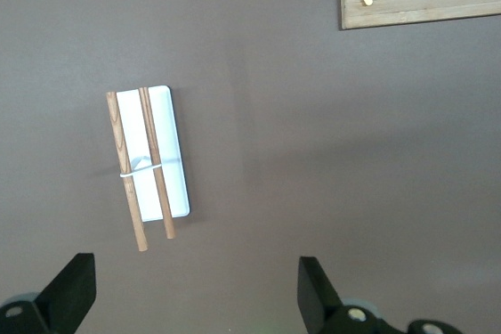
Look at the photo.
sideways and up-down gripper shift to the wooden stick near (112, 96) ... 0.139 meters left; 0.102 meters up
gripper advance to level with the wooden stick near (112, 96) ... 0.327 meters
